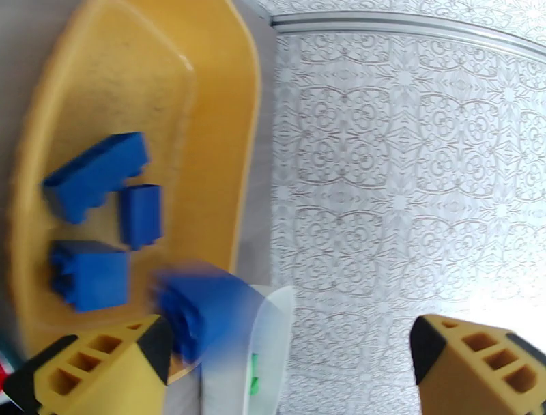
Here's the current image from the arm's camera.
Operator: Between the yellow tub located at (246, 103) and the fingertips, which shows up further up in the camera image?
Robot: In the camera image, the yellow tub located at (246, 103) appears further up.
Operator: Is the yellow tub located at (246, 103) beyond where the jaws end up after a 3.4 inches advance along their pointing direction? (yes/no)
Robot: yes
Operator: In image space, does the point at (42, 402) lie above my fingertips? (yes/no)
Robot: No.
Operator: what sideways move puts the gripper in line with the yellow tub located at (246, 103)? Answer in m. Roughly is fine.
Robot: My estimate is 0.03 metres left.
